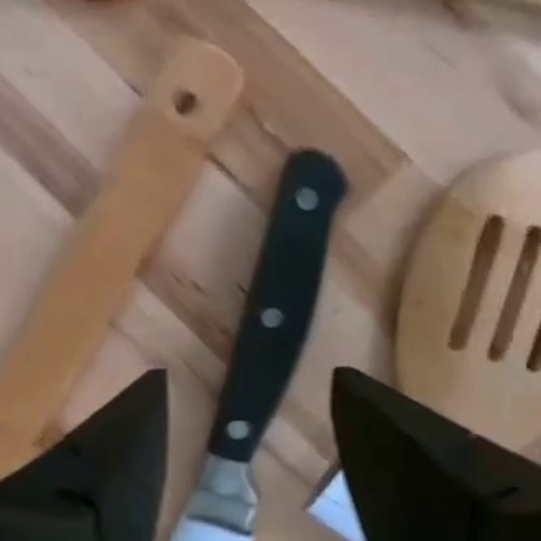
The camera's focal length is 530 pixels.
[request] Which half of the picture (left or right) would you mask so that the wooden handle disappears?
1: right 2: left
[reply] 2
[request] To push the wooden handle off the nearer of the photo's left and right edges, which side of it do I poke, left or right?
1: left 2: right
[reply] 2
